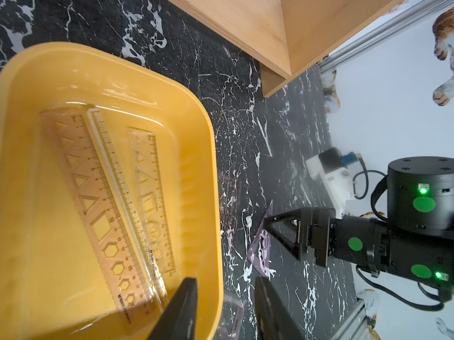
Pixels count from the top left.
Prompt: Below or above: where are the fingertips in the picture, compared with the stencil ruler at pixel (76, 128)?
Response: below

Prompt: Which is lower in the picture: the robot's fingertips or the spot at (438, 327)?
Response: the spot at (438, 327)

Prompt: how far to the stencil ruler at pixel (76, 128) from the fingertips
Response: 0.196 metres

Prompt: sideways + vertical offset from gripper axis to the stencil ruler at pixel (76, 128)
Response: left by 0.144 metres; up by 0.039 metres

